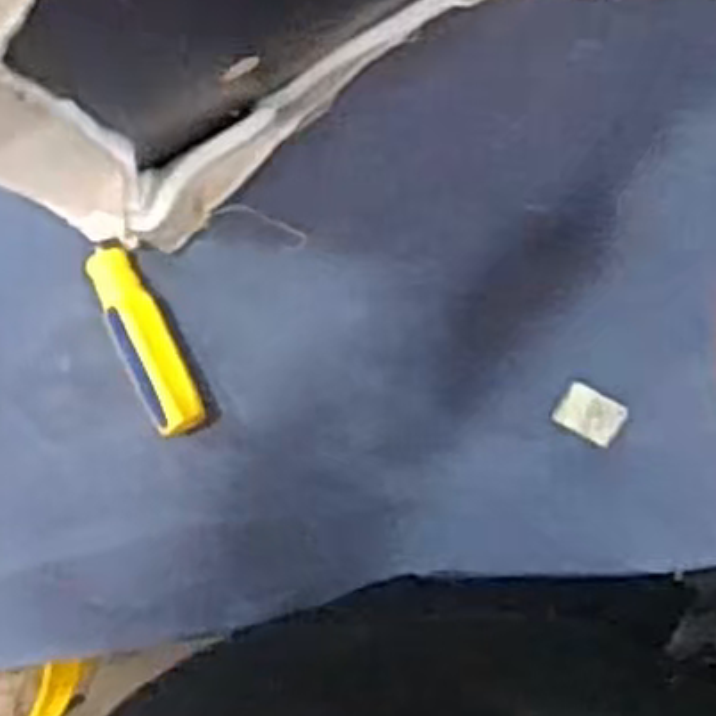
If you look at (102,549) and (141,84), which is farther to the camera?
(102,549)

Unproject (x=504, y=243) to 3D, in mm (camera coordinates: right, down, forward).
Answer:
(84, -65, 753)

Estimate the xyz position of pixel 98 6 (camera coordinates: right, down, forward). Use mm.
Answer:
(-130, -176, 667)

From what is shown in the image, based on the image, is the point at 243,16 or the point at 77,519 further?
the point at 77,519

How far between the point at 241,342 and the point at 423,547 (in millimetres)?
158

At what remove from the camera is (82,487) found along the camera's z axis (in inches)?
30.38

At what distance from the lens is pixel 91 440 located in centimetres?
76.9

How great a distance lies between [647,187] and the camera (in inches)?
29.24

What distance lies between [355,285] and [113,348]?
0.144 meters

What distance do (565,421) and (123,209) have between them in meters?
0.272

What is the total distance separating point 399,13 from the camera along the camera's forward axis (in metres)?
0.712

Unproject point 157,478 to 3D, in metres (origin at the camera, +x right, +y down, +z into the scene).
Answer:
(-0.117, 0.071, 0.765)

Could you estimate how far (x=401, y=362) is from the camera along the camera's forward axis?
0.757 m

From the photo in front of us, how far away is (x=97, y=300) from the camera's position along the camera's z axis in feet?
2.476

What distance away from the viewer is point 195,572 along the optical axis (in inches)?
30.30

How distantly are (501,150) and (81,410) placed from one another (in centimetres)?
28.6

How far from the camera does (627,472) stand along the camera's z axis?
0.734m

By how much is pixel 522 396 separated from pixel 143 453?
223 mm

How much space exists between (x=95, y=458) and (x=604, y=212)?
327 mm

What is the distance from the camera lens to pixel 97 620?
0.779 m
